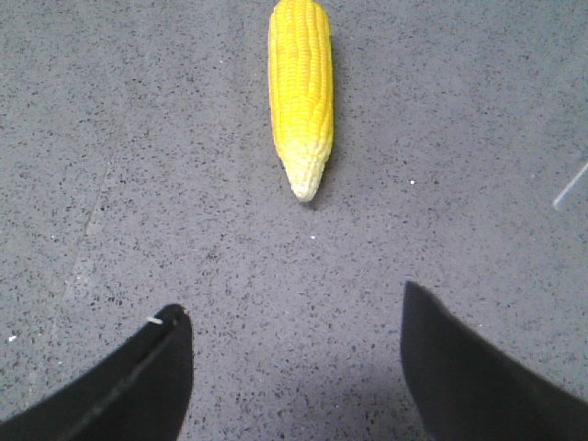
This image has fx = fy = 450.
Judging by eye, point (x=201, y=231) is 30.1cm from the camera.
The distance between the lens and point (x=54, y=200) is 30.9cm.
Point (x=496, y=388) lies at roughly 7.4cm from the camera.
Point (x=549, y=309) lies at a distance from point (x=201, y=231) of about 22.6cm.
In this image, the depth of point (x=549, y=309) is roughly 28.4cm.
The distance from the camera to point (x=19, y=159) is 32.6cm.
